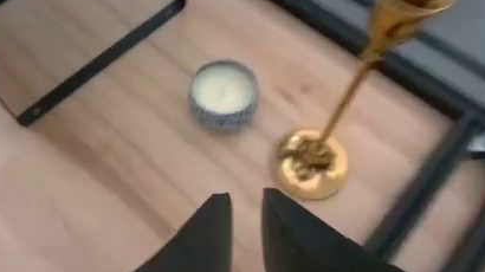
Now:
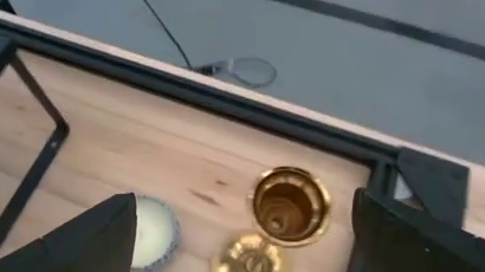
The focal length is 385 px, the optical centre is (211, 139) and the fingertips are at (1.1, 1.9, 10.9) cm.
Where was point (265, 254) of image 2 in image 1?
[326, 145]
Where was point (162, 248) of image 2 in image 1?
[238, 107]
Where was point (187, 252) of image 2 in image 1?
[257, 130]
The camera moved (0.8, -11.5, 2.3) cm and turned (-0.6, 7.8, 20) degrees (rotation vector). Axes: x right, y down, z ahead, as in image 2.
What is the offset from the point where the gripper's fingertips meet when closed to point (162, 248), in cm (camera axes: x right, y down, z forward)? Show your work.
Match in image 1: (238, 107)
Lens distortion: small
With the camera's turn undone = (238, 107) rotated by (0.6, -7.8, -20) degrees = (173, 105)
Parallax in y = 105 - 248 = -143 px
Pixels from centre = 105 - 139 = -34 px
Depth = (focal length × move down - pixels from centre × move ahead) / parallax = (385 × (-11.5) - (-34) × 2.3) / (-143) = (-4427.5 - (-78.2)) / (-143) = -4349.3 / (-143) = 30.4 cm
Right of the camera = (x - centre x) × depth / focal length = (162 - 211) × 30.4 / 385 = -3.9 cm
Down from the camera = (y - centre y) × depth / focal length = (248 - 139) × 30.4 / 385 = 8.6 cm
From the fingertips = (right, down, depth) - fingertips = (-3.9, 8.6, 30.4) - (1.1, 1.9, 10.9) = (-5.0, 6.7, 19.5) cm
Is that point where the fingertips would close? no
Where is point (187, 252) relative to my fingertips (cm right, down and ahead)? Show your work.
Match in image 1: (257, 130)
Lens distortion: small
With the camera's turn undone = (257, 130) rotated by (0.6, -7.8, -20) degrees = (199, 120)
Parallax in y = 120 - 252 = -132 px
Pixels from centre = 120 - 139 = -19 px
Depth = (focal length × move down - pixels from centre × move ahead) / parallax = (385 × (-11.5) - (-19) × 2.3) / (-132) = (-4427.5 - (-43.7)) / (-132) = -4383.8 / (-132) = 33.2 cm
Right of the camera = (x - centre x) × depth / focal length = (187 - 211) × 33.2 / 385 = -2.1 cm
Down from the camera = (y - centre y) × depth / focal length = (252 - 139) × 33.2 / 385 = 9.7 cm
From the fingertips = (right, down, depth) - fingertips = (-2.1, 9.7, 33.2) - (1.1, 1.9, 10.9) = (-3.2, 7.8, 22.3) cm
Is that point where the fingertips would close? no
